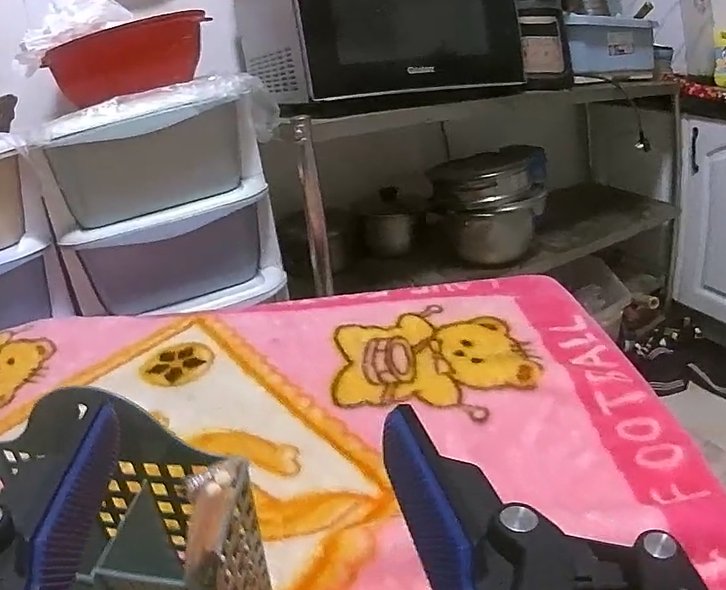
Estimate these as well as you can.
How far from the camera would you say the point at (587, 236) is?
119.5 cm.
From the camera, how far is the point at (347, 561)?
31.1 cm.
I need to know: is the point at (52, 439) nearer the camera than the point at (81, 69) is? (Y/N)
Y.
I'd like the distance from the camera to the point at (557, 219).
131.9 cm.
